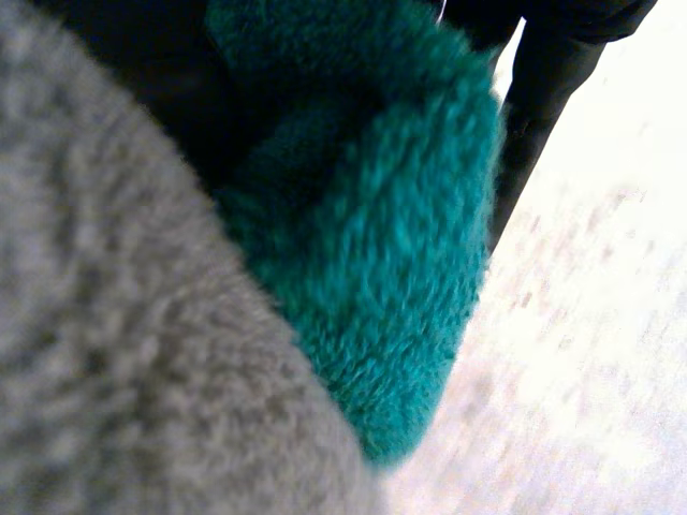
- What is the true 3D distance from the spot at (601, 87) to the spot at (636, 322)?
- approx. 300 millimeters
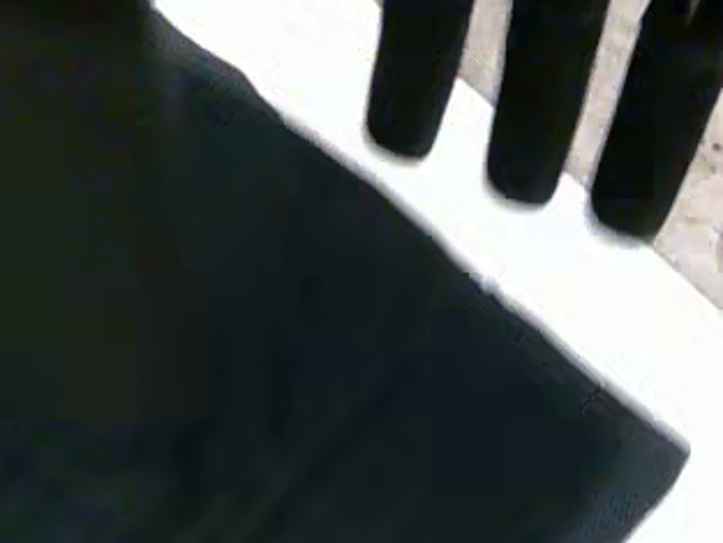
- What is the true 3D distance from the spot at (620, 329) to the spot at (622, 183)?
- approx. 361 millimeters
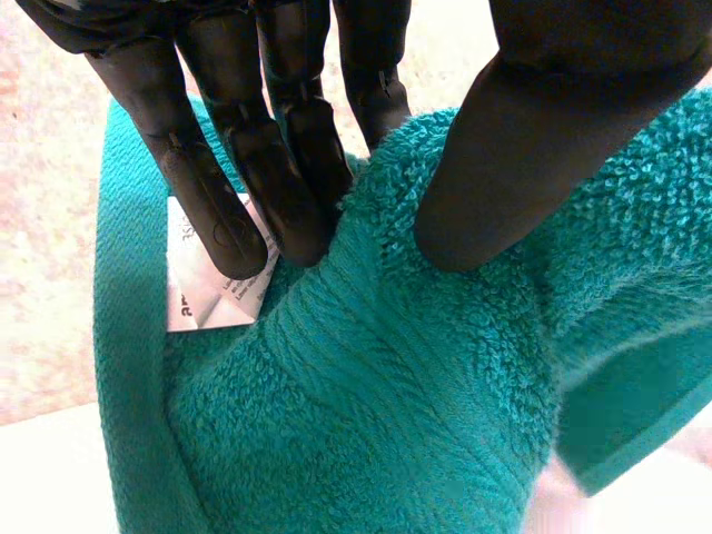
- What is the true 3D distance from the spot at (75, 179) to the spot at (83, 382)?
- approx. 267 millimeters
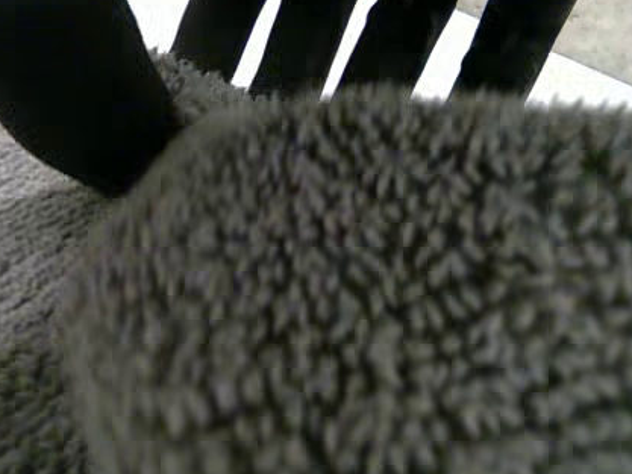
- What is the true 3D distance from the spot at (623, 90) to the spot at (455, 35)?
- approx. 152 millimeters
